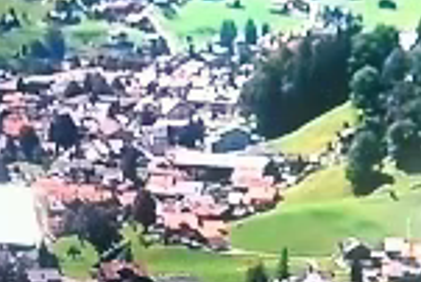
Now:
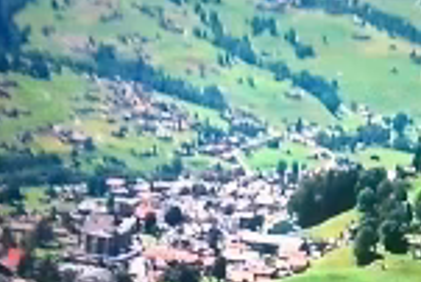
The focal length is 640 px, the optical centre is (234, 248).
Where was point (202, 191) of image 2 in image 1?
[101, 87]
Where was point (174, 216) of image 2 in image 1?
[64, 131]
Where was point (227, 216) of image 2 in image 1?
[146, 126]
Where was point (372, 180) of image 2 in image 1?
[374, 51]
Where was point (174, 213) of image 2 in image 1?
[63, 126]
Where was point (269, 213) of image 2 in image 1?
[211, 117]
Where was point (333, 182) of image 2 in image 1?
[311, 60]
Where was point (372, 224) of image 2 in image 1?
[375, 128]
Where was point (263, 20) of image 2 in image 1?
out of view
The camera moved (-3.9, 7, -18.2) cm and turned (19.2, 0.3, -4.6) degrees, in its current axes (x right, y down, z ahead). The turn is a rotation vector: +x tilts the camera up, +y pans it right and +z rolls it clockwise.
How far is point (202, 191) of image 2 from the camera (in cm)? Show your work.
In image 1: (101, 87)
Lens distortion: small
Without the rotation = (101, 87) rotated by (-19.2, -0.3, 4.6) degrees = (106, 295)
Shift in y = 295 - 191 = 104 px
Pixels from centre = 295 - 248 = 47 px
Depth = (focal length · move down - pixels from centre · move ahead) / shift = (640 · 7 - 47 · (-18.2)) / 104 = (4480 - (-855.4)) / 104 = 5335.4 / 104 = 51.3 cm
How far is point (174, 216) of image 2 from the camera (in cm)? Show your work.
In image 1: (64, 131)
Lens distortion: small
Without the rotation = (64, 131) rotated by (-19.2, -0.3, 4.6) degrees = (63, 334)
Shift in y = 334 - 216 = 118 px
Pixels from centre = 334 - 248 = 86 px
Depth = (focal length · move down - pixels from centre · move ahead) / shift = (640 · 7 - 86 · (-18.2)) / 118 = (4480 - (-1565.2)) / 118 = 6045.2 / 118 = 51.2 cm
